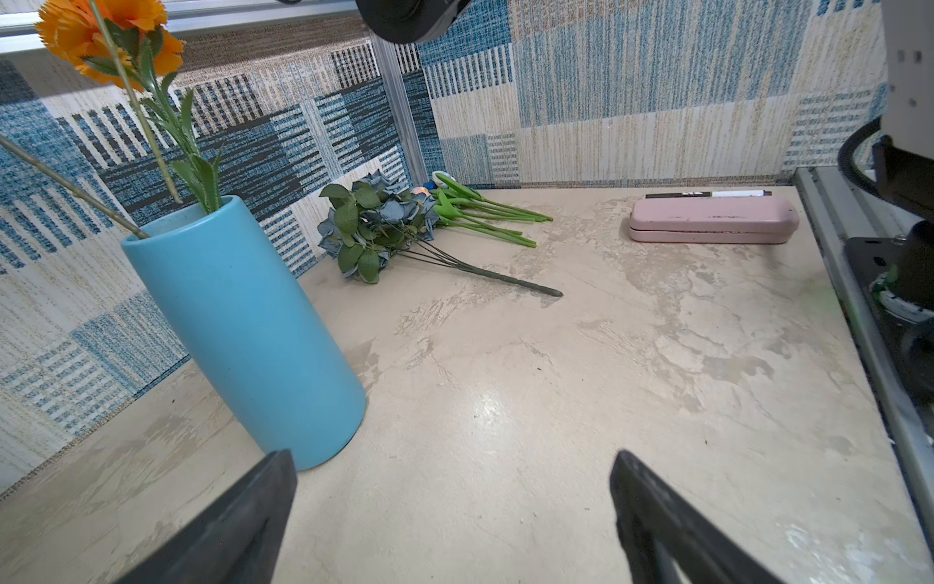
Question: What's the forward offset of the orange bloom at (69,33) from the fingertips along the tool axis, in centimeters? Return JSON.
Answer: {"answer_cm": 20.8}

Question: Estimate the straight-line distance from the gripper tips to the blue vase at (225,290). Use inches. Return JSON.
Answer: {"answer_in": 7.7}

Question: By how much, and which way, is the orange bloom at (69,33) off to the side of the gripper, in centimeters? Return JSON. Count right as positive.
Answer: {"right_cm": -25.2}

